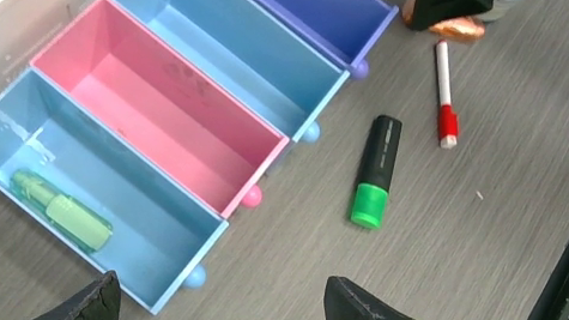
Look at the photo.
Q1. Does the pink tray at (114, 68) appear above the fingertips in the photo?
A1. yes

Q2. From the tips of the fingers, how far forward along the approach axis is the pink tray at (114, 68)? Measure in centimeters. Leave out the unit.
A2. 26.9

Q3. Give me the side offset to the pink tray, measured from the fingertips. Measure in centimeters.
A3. left: 9.6

